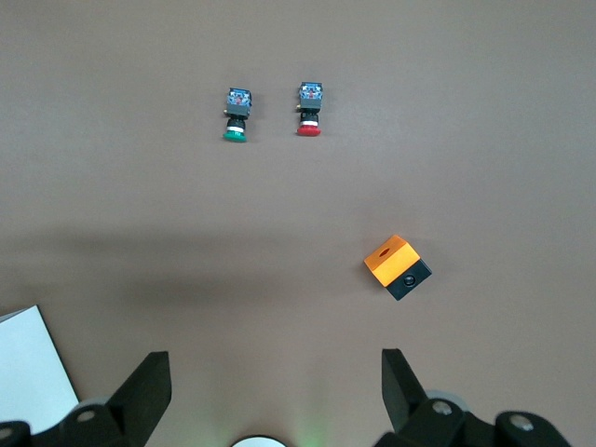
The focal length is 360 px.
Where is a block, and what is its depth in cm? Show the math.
Location: (396, 264)
Endpoints: (380, 246), (415, 287)
Size in pixels = √((415 - 380)² + (287 - 246)²) = 54 px
True size ≈ 8.9 cm
Depth = focal length × true size / size in pixels = 360 × 8.9 / 54 = 59.3 cm
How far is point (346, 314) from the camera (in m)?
0.65
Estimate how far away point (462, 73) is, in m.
0.58
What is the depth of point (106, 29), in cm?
57.1
